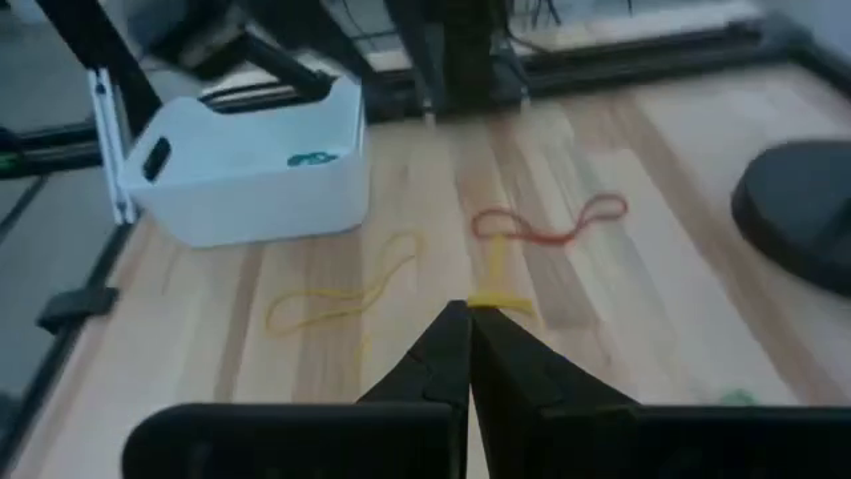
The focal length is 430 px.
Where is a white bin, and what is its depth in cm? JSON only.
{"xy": [253, 173], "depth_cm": 32.5}
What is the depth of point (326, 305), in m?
0.338
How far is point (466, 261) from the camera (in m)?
0.351
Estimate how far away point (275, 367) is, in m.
0.307
